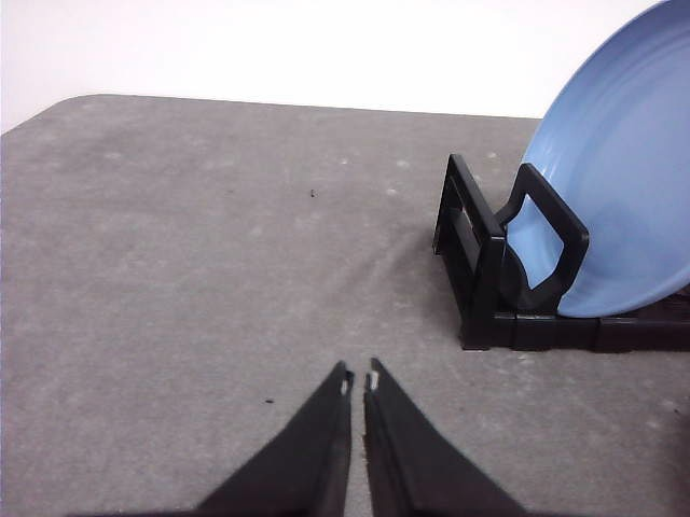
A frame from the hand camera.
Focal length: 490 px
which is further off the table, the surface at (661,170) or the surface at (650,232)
The surface at (661,170)
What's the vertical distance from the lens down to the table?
Approx. 20 centimetres
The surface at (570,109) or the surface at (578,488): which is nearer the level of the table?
The surface at (578,488)
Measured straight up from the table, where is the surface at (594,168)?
Approx. 8 centimetres
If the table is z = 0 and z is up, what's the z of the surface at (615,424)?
Approx. 0 centimetres
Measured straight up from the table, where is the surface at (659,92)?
Approx. 13 centimetres
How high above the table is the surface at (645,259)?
Approx. 6 centimetres
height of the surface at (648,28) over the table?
Approx. 17 centimetres
